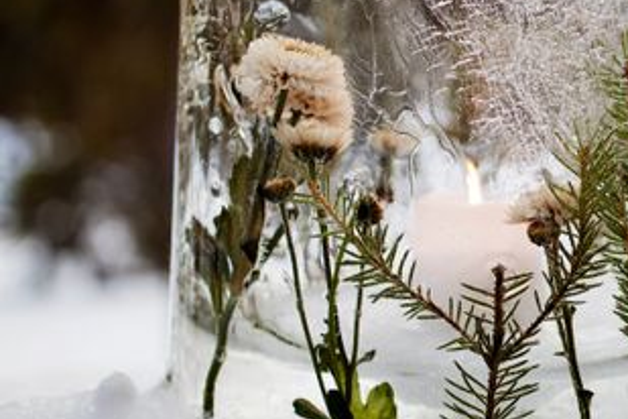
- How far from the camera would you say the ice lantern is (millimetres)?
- 787 millimeters
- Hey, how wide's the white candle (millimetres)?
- 51 millimeters
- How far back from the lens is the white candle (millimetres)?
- 770 millimeters
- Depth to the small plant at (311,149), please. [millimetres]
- 762 millimeters
